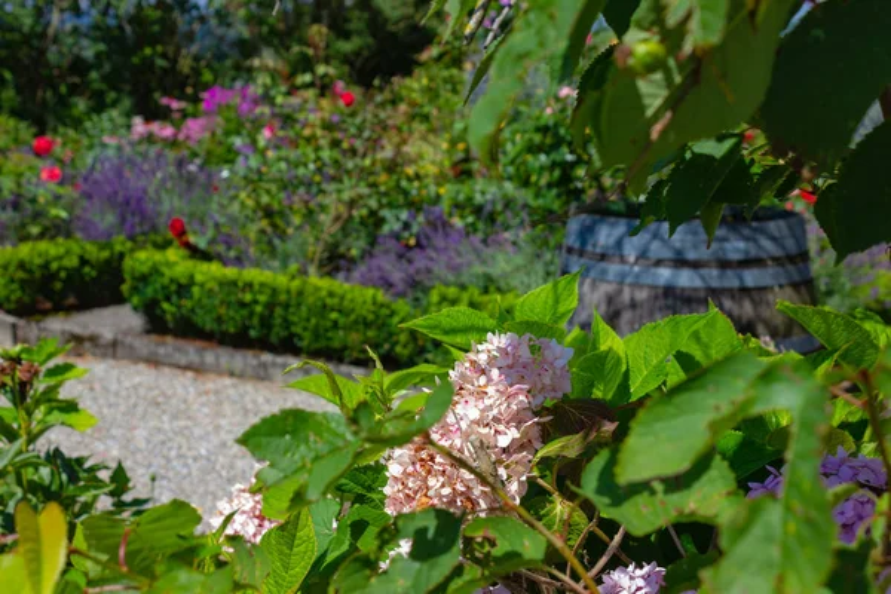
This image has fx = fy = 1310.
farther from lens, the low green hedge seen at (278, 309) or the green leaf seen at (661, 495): the low green hedge
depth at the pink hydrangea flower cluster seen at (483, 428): 1.25 meters
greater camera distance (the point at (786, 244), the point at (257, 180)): the point at (257, 180)
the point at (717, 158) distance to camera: 1.16 meters
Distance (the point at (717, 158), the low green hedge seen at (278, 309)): 3.38 meters
